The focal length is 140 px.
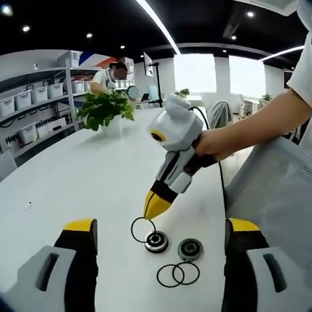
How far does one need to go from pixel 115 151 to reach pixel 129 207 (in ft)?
1.203

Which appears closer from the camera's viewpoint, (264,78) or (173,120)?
(173,120)

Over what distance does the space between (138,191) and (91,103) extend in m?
0.658

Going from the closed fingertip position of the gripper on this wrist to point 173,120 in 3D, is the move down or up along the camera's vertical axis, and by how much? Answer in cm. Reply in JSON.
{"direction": "up", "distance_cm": 11.4}

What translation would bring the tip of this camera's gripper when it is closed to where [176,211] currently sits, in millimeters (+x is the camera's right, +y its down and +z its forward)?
(31, 62, 171)

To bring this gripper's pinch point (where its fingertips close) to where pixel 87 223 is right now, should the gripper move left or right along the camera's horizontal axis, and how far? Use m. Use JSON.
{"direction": "left", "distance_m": 0.070}

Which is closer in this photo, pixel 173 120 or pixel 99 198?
pixel 173 120

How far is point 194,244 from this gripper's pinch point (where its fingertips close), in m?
0.125

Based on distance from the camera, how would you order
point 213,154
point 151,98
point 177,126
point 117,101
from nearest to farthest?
point 177,126 → point 213,154 → point 117,101 → point 151,98

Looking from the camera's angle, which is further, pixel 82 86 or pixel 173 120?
pixel 82 86

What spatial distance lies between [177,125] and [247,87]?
6.310 m

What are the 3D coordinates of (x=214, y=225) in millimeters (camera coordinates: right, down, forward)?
(115, 141, 234)

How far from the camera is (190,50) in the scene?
170.12 inches

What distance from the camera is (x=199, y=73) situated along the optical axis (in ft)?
15.488

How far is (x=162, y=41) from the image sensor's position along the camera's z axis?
3.608m

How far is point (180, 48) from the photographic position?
422.1 centimetres

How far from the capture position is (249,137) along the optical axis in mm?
212

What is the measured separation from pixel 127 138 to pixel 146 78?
546.5cm

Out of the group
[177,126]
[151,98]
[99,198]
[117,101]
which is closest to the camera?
[177,126]

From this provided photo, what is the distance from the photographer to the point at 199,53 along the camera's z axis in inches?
171.17

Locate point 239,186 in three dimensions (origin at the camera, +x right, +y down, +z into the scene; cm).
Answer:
(19.5, 7.1, 27.6)

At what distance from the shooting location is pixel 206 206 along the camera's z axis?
284mm

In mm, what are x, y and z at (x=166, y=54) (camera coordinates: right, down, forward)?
(326, -4294, 4652)

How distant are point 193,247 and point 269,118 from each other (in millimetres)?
271

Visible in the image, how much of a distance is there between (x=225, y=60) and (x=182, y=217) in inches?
249.61

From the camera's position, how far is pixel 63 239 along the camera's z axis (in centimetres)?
6.5

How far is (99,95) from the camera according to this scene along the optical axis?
742mm
